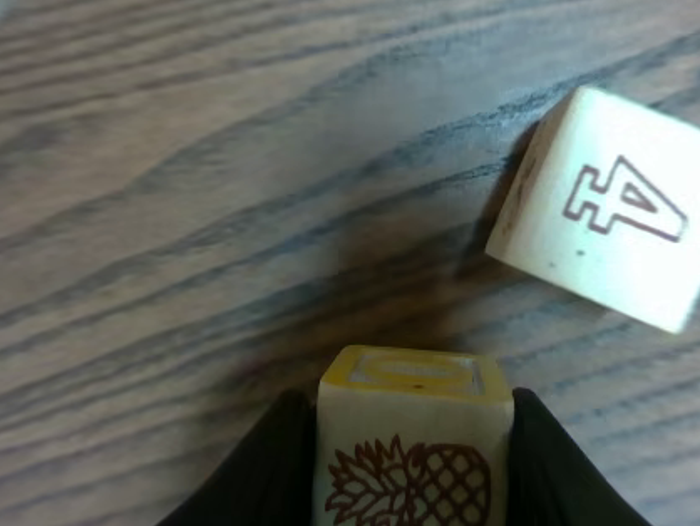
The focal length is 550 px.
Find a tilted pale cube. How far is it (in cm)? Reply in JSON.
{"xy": [622, 210], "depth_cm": 8.2}
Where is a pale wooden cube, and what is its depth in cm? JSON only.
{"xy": [409, 471], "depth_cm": 7.9}
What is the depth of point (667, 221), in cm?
8.2
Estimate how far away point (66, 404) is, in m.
0.121
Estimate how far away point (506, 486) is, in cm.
7.9
